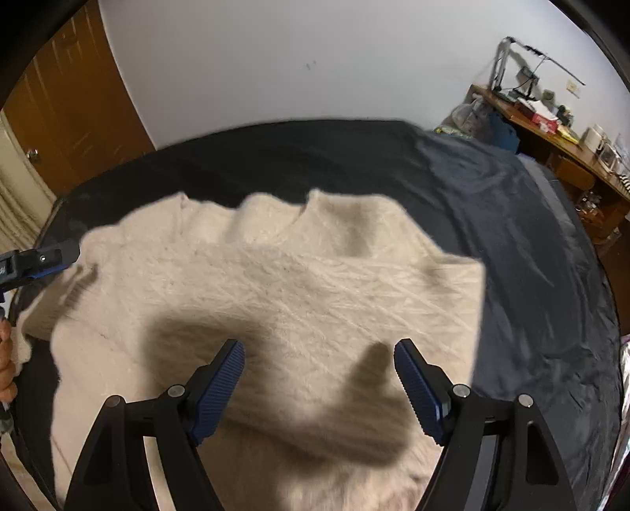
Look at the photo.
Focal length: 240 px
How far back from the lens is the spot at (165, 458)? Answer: Looking through the camera, the spot at (165, 458) is about 41 millimeters away.
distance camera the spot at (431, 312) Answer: In camera coordinates, the spot at (431, 312) has a depth of 131 millimeters.
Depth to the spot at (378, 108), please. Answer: The spot at (378, 108) sits 1171 millimeters from the camera.
